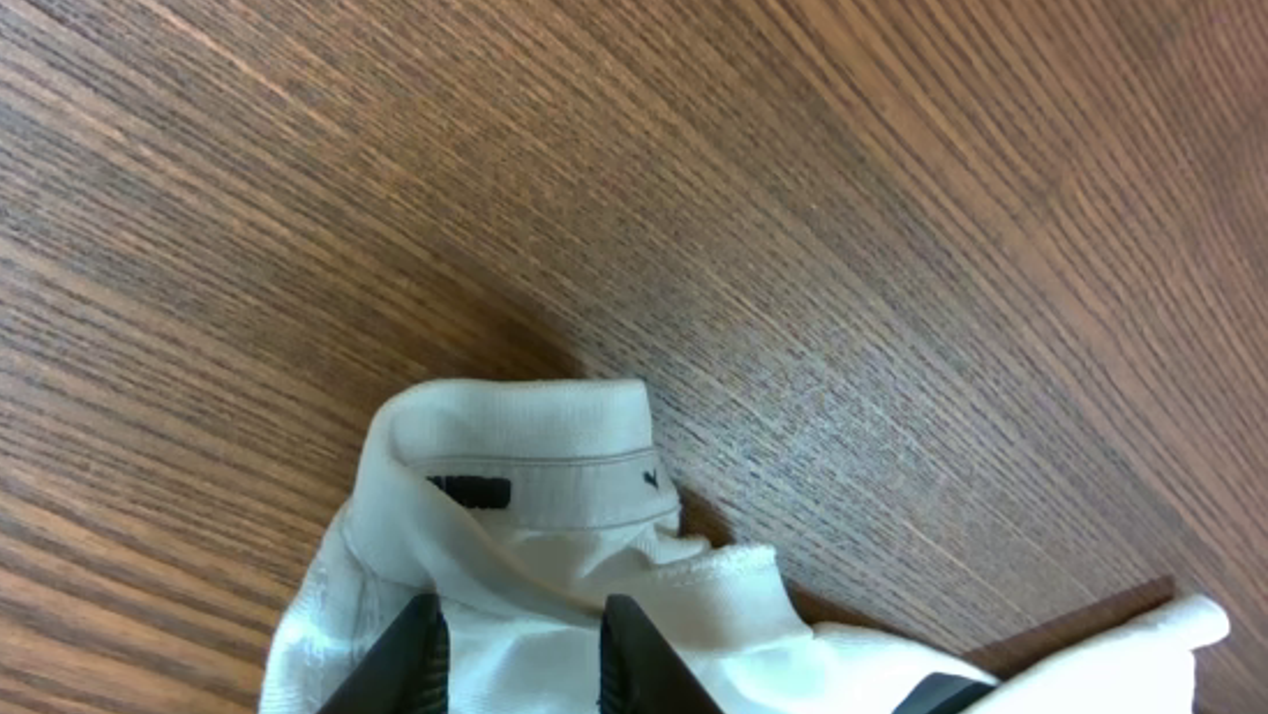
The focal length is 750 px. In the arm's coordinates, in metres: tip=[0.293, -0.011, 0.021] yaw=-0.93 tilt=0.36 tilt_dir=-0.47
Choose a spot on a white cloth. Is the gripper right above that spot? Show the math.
White cloth: pixel (525, 562)
Going straight down, the gripper lands at: (487, 562)
Gap right in the picture ≈ 0.008 m
Gap up in the picture ≈ -0.005 m
Picture right, in the arm's axes = (cos(yaw), sin(yaw)) = (cos(-0.93), sin(-0.93)) = (0.598, -0.802)
Picture up, in the arm's axes = (-sin(yaw), cos(yaw)) = (0.802, 0.598)
Move = gap right * picture right + gap up * picture up = 0.008 * (0.598, -0.802) + (-0.005) * (0.802, 0.598) = (0.001, -0.009) m
Goal = tip + move = (0.293, -0.011) + (0.001, -0.009) = (0.294, -0.020) m
Length of the move = sqrt(0.001^2 + (-0.009)^2) = 0.009 m
Lined up (within 0.02 m)? 0.009 < 0.02, so yes
